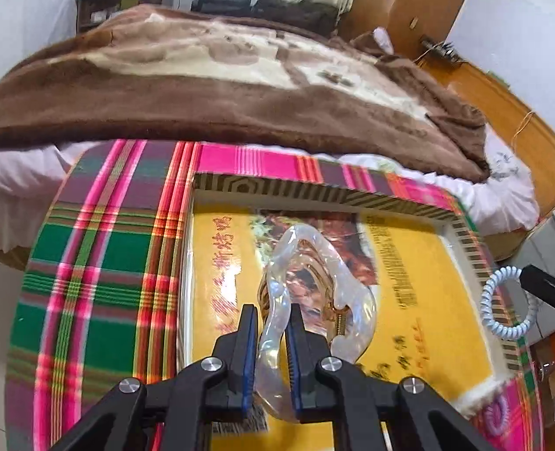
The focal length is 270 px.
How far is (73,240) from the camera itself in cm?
17.9

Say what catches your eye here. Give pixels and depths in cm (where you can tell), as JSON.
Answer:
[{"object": "purple hair tie", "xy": [497, 415]}, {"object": "yellow-bottomed box", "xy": [429, 268], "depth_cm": 26.7}, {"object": "brown blanket", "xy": [210, 84], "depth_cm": 50.2}]

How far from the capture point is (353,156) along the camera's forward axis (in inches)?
18.69

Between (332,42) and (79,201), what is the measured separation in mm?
1851

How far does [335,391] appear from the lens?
0.07 meters

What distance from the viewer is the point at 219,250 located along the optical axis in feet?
0.70

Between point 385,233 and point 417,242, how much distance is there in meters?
0.05

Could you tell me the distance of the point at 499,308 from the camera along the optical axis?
0.22m

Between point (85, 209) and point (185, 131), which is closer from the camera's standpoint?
point (85, 209)

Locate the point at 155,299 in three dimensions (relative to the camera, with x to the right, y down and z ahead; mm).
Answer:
(-87, 52, 174)

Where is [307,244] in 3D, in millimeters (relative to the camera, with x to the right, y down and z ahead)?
(14, 9, 124)

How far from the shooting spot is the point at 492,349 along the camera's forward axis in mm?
213

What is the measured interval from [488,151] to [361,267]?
1114mm

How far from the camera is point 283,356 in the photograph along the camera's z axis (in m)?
0.12

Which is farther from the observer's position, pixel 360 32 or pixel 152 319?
pixel 360 32

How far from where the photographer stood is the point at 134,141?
275 millimetres

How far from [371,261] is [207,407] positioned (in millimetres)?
216

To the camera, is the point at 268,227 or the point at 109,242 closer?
the point at 109,242
